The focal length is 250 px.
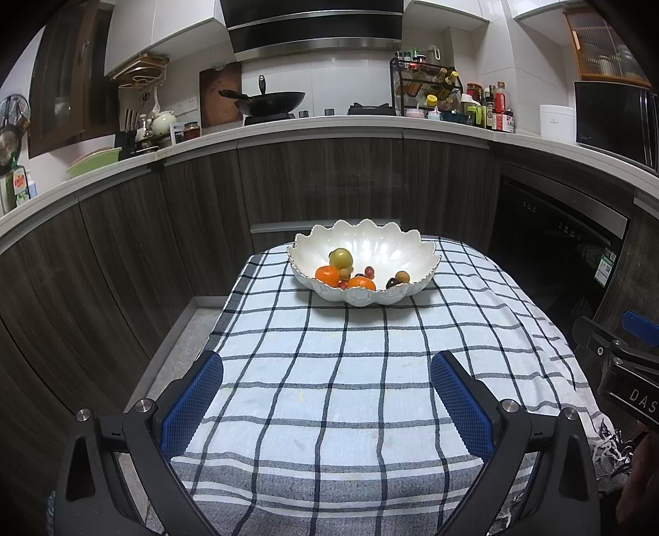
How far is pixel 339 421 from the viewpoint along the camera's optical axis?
0.804ft

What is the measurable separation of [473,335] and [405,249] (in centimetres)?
24.9

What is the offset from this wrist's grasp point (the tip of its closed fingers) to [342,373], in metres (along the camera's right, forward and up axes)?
(0.022, 0.175, -0.082)

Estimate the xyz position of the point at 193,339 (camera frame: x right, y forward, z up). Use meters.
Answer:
(-0.606, 1.027, -0.269)

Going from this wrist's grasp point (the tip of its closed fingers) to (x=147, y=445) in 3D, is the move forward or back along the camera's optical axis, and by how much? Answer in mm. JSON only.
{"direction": "back", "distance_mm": 85}

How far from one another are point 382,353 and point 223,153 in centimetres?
86.4

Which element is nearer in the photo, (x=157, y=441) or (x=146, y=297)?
(x=157, y=441)

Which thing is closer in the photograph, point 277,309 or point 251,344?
point 251,344

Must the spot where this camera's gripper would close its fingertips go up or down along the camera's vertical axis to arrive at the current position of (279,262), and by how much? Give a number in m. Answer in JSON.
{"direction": "up", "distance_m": 0.076}

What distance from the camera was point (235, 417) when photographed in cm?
25.1

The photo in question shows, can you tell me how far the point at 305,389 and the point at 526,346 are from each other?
331 mm

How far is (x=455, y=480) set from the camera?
0.16 m

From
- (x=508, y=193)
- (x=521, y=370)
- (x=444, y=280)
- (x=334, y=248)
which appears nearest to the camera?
(x=521, y=370)

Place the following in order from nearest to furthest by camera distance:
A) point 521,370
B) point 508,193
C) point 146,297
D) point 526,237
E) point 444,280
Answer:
point 521,370, point 444,280, point 526,237, point 508,193, point 146,297

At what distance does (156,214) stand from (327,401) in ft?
3.25

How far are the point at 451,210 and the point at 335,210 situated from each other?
455mm

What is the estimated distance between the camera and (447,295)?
16.81 inches

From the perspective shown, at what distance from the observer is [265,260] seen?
0.57 m

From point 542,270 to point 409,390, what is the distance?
659 mm

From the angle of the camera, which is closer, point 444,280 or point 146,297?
point 444,280

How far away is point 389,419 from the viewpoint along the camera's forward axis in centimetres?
24.2

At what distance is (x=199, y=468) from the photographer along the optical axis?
18.7cm

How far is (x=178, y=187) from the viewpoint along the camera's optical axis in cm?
86.3

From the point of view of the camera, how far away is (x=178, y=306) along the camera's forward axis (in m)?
1.03

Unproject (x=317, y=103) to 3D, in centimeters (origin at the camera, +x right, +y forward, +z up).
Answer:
(-4.7, 112.9, 96.2)

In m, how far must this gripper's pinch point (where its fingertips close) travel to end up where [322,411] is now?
0.17

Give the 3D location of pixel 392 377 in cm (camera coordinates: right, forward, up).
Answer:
(8.3, 29.3, -12.0)
